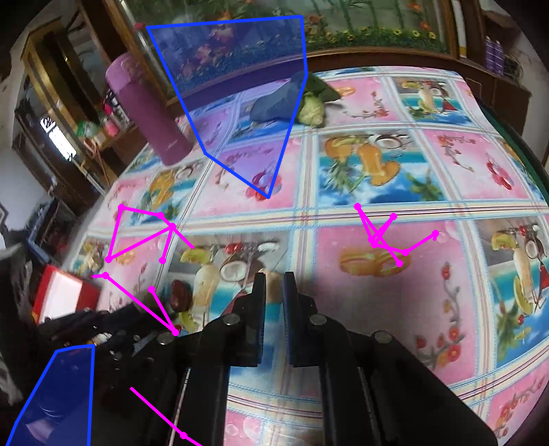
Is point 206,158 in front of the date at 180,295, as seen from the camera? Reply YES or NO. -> NO.
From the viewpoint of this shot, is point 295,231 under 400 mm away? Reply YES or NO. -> YES.
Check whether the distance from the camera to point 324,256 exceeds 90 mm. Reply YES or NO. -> YES.
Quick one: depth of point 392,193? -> 166 mm.
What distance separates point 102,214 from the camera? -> 333 mm.
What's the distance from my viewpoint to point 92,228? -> 317 mm.
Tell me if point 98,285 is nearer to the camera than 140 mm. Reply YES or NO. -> NO.
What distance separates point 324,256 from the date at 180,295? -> 120 mm.
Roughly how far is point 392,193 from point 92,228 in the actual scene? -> 499 mm.
